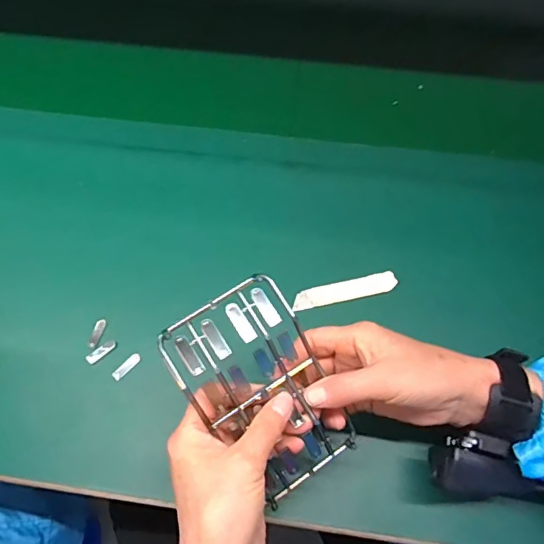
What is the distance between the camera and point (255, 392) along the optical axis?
1.105ft

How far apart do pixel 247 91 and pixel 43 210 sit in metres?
0.290

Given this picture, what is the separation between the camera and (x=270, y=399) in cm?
33.6

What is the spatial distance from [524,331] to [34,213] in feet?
1.868

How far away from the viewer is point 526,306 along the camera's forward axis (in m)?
0.567

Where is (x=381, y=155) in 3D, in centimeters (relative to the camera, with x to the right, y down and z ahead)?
(12.4, -13.2, 54.9)

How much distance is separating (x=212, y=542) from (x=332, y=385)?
0.401 ft

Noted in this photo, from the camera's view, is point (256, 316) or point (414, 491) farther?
point (414, 491)

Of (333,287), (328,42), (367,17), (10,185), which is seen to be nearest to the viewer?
(333,287)

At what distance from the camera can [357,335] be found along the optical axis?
1.155 ft

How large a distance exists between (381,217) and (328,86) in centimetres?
17.9

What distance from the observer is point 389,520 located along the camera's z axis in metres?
0.397

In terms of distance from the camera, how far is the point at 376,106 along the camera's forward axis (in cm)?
58.2

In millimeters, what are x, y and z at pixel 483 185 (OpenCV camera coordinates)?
(241, -98, 552)

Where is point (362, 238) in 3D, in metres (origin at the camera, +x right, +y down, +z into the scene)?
(0.108, -0.040, 0.578)

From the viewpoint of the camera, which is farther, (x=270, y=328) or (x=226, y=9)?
(x=226, y=9)

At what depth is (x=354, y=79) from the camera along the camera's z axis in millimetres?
589

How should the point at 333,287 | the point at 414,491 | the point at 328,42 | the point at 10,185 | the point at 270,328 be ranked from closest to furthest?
the point at 270,328 → the point at 414,491 → the point at 333,287 → the point at 10,185 → the point at 328,42

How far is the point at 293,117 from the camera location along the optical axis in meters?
0.622

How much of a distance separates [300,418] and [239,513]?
8.1 cm

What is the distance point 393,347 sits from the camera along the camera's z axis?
337 millimetres

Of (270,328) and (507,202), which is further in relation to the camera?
(507,202)

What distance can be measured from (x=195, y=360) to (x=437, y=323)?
0.374 meters
